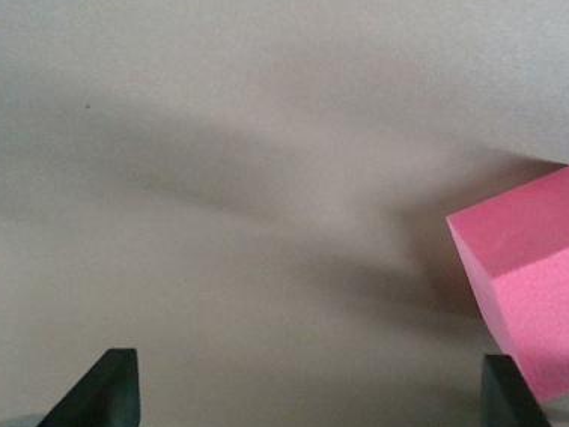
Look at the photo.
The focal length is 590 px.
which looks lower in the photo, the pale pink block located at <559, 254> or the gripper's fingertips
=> The gripper's fingertips.
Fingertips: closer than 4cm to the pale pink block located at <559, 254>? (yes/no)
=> No.
